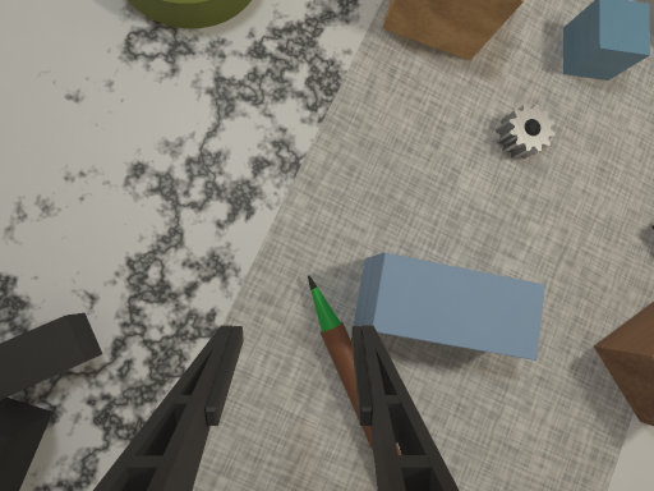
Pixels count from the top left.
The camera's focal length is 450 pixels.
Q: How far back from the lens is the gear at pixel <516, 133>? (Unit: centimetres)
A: About 27.1cm
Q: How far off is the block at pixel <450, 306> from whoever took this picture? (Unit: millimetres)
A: About 225mm
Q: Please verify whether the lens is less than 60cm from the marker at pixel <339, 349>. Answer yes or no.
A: Yes
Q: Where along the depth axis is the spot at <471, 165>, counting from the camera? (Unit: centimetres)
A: About 28.3cm
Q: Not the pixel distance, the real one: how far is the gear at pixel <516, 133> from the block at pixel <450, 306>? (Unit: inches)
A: About 4.7in
